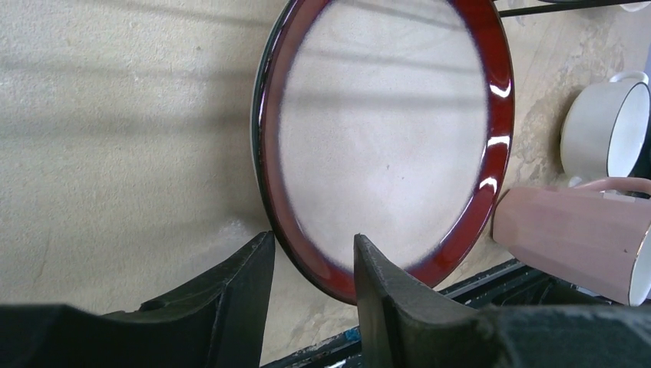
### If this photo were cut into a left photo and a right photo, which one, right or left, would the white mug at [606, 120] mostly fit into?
right

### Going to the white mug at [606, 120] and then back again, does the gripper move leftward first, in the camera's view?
no

